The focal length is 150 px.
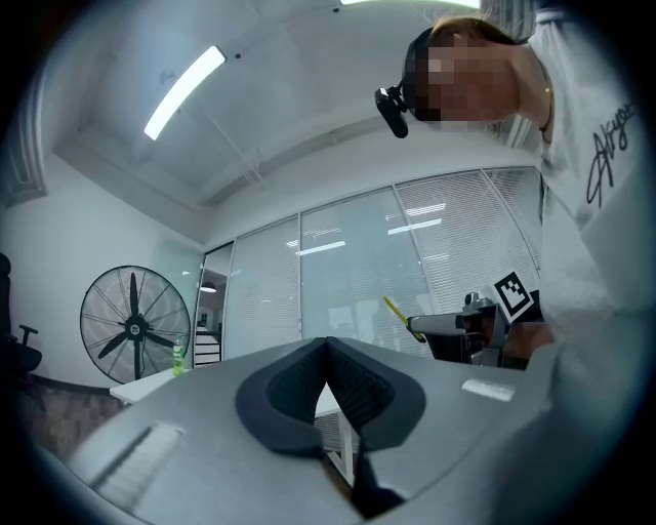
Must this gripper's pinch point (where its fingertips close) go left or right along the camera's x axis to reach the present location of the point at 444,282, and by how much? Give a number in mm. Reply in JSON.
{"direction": "right", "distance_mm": 895}

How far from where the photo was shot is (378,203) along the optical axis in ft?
4.868

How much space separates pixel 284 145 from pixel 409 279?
2.326 metres

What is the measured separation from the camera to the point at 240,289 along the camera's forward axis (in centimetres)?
175.4

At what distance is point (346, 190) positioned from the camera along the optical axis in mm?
1683

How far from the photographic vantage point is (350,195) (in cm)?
162.1

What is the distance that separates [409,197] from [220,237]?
110.29 inches

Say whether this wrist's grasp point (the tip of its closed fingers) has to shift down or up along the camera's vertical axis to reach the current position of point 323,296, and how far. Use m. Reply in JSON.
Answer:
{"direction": "down", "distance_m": 0.261}

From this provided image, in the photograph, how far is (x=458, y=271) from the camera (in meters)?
1.019

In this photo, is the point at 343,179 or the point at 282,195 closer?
the point at 343,179

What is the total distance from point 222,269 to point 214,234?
73.2cm

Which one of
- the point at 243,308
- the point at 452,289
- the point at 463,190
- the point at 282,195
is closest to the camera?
the point at 452,289

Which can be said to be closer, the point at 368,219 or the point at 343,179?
the point at 368,219

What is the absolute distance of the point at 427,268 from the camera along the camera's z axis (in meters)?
1.119

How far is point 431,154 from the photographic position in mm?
1475

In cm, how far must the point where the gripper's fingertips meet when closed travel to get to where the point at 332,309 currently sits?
122.4

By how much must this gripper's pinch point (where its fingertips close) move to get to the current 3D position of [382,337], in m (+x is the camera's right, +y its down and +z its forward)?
(0.404, 0.526, 0.957)

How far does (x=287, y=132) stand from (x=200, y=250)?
243.8 centimetres

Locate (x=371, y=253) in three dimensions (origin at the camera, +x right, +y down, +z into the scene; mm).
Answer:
(380, -69, 1333)

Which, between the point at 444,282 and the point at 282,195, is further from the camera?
the point at 282,195

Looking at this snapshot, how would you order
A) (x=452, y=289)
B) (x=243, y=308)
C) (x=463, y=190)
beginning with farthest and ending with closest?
(x=243, y=308) > (x=463, y=190) > (x=452, y=289)

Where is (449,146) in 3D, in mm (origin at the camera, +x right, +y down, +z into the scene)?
(1581, -1513, 1426)

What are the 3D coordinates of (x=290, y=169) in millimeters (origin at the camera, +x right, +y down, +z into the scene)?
(-613, -1488, 2248)

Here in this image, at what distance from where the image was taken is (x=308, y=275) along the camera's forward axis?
147.8cm

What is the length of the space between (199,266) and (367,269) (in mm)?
2787

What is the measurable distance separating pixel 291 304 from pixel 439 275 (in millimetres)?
1319

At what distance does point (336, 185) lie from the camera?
69.55 inches
